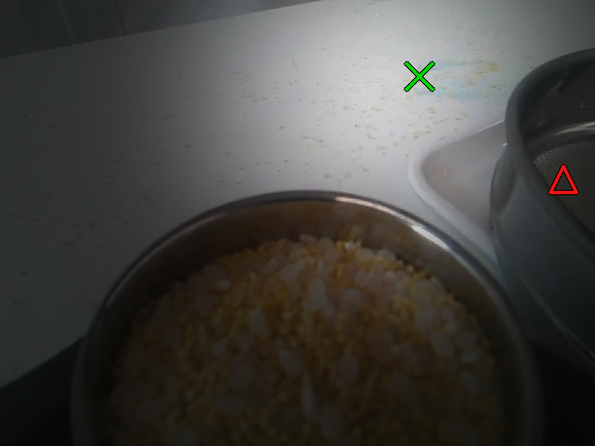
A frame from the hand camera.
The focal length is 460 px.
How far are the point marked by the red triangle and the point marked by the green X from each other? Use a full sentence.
A string stretched from the point marked by the red triangle to the point marked by the green X would measure 13.5 centimeters.

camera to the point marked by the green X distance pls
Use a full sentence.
The camera sees the point marked by the green X at a depth of 32.5 centimeters.

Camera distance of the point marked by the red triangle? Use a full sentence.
Relative to the camera, the point marked by the red triangle sits at a depth of 22.3 centimeters.

